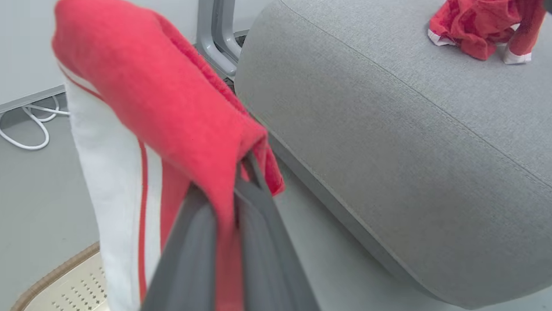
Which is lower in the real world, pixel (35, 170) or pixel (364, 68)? Pixel (35, 170).
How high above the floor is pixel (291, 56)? 27.8 centimeters.
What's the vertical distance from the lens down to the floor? 52.6 centimeters.
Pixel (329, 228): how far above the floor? 0.0 centimeters.
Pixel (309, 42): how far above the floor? 30.9 centimeters.
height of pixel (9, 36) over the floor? 21.7 centimeters.
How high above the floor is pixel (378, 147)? 25.4 centimeters.
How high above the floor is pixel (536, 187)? 32.2 centimeters.
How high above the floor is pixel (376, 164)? 23.0 centimeters.
